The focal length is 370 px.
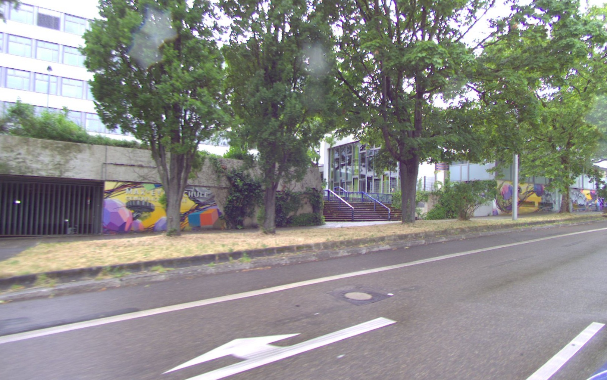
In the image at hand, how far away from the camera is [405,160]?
629 inches

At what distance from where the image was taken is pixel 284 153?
42.1 feet

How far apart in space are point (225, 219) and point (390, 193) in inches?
696

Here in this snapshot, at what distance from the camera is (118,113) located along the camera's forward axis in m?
12.3

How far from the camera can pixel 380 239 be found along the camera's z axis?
475 inches

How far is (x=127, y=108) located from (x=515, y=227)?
56.2 ft

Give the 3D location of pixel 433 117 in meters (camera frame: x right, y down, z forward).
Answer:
(6.24, -3.32, 17.89)

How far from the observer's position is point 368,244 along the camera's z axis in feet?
36.9

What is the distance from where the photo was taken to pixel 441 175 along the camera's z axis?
3385 cm

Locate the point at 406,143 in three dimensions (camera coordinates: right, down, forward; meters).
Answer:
(4.34, -1.90, 15.71)

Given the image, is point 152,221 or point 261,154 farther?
point 152,221

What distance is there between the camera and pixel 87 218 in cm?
1667

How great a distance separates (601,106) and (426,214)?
12.5 metres

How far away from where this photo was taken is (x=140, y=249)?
861cm

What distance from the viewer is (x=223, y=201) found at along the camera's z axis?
19412 millimetres

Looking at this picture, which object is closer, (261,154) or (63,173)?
(261,154)

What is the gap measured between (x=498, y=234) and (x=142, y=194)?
52.2 feet

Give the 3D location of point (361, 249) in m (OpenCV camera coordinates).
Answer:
(1.64, 1.64, 10.53)

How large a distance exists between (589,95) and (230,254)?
80.3ft

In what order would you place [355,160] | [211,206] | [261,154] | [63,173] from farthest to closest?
[355,160] > [211,206] > [63,173] > [261,154]

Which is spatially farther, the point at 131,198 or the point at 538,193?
the point at 538,193

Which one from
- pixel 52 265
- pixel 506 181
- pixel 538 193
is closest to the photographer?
pixel 52 265

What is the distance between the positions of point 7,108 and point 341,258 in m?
15.6
